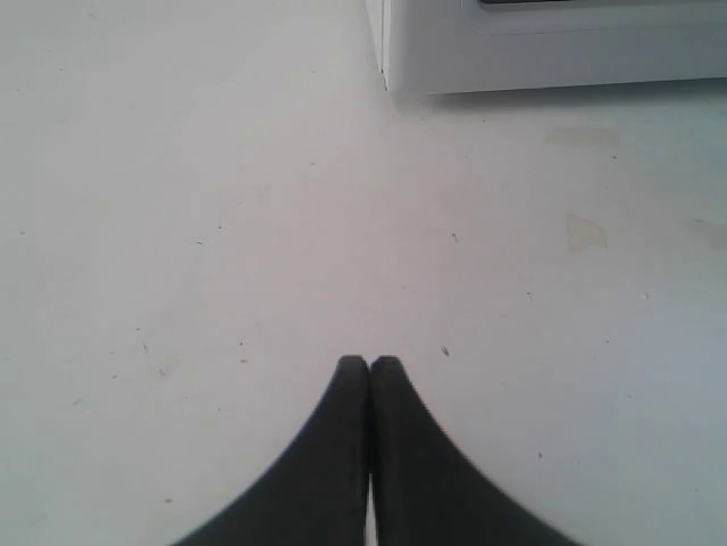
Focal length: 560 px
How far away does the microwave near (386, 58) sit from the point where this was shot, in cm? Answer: 37.2
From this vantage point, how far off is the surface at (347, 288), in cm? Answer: 28.1
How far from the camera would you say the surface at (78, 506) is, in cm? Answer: 20.2
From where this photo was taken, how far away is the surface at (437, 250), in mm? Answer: 303
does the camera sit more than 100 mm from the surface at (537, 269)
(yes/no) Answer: yes
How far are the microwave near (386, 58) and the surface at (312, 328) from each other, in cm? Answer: 20.0
